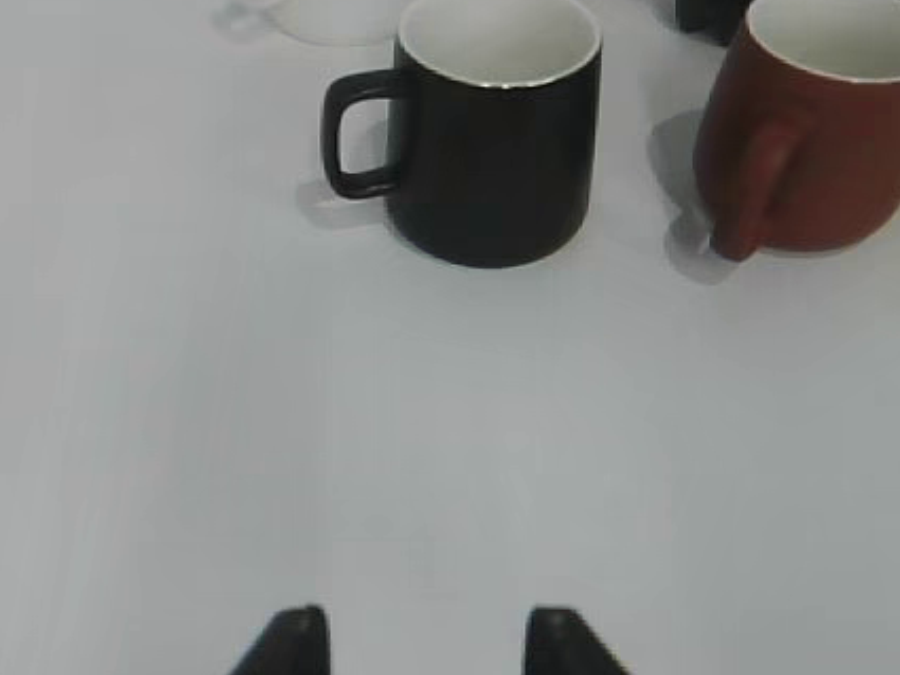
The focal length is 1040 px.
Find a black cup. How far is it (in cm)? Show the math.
Location: (490, 121)
Opposite edges: (324, 103), (596, 134)
Apparent size = sqrt((596 - 324)**2 + (134 - 103)**2) = 274 px
Physical size ~ 10.8 cm
Depth = focal length * physical size / apparent size = 1040 * 10.8 / 274 = 41.0 cm
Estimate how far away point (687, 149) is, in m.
0.49
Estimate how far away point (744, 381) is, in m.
0.39
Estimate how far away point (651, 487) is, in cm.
35.8
